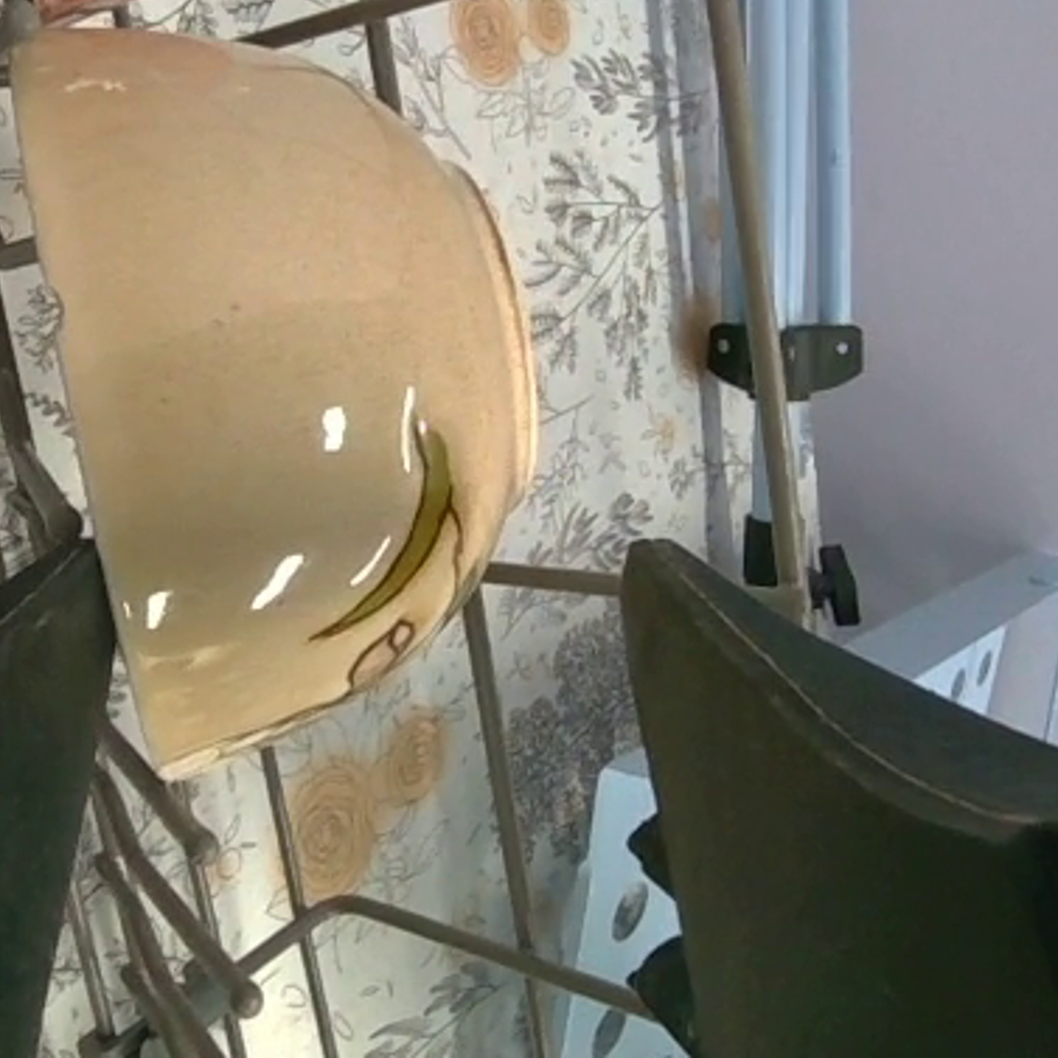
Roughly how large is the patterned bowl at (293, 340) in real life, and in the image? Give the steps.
Physical size ≈ 9.1 cm
Opposite edges: (237, 46), (360, 688)
Size in pixels = √((360 - 237)² + (688 - 46)²) = 654 px
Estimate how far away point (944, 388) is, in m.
0.646
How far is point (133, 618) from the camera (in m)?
0.141
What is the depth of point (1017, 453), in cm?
63.0
